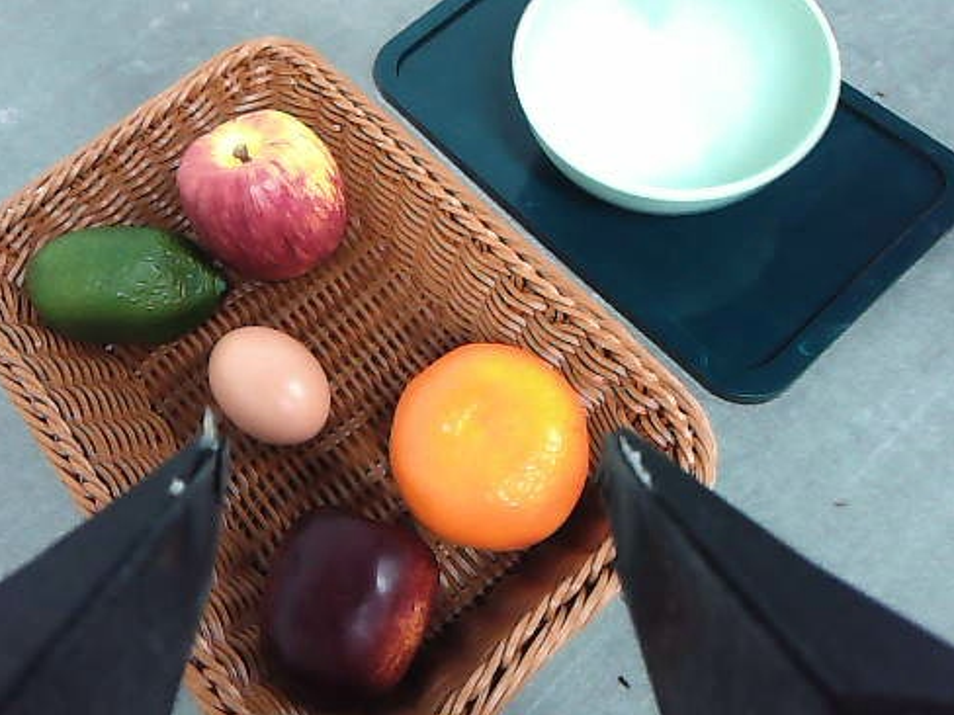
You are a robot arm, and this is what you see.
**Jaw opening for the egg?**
5.0 cm

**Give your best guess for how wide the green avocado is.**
5.0 cm

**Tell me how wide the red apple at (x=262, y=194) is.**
6.7 cm

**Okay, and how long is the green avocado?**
8.5 cm

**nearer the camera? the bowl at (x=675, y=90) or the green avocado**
The green avocado

